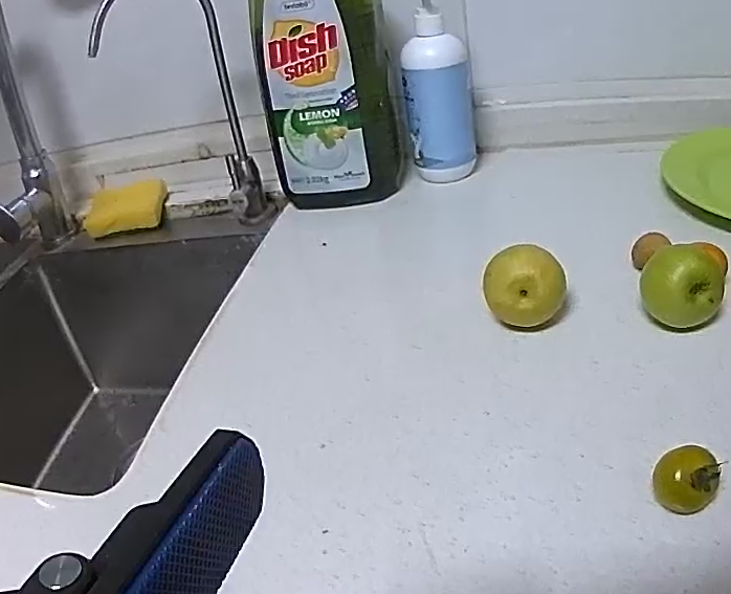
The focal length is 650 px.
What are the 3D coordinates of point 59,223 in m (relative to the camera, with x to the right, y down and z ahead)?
(-0.378, -0.080, 0.718)

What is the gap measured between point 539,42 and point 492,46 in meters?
0.048

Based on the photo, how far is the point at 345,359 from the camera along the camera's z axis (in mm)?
400

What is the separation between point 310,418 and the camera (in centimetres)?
36.0

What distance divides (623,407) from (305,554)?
0.177m

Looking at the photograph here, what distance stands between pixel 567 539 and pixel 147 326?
58.1 cm

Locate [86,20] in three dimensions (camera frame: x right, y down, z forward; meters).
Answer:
(-0.351, -0.311, 0.670)

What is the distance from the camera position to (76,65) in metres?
0.704

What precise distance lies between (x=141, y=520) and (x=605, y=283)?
37.8 centimetres

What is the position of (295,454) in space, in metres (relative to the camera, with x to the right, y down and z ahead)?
(-0.039, 0.083, 0.337)

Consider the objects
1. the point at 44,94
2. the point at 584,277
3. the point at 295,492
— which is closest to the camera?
the point at 295,492

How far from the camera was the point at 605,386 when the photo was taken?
32.9 cm

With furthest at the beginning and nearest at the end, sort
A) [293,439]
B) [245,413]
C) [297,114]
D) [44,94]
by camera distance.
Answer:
[44,94]
[297,114]
[245,413]
[293,439]

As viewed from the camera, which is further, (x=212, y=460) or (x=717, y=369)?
(x=717, y=369)

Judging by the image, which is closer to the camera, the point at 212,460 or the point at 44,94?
the point at 212,460

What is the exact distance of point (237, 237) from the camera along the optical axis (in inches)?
24.74

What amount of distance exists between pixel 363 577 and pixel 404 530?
0.100ft

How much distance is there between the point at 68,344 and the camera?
0.752 m

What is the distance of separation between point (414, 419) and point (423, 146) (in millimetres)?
316

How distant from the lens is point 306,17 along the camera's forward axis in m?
0.499

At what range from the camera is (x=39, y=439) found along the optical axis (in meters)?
0.687

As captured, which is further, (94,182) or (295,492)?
(94,182)

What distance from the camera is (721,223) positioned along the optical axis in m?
0.443
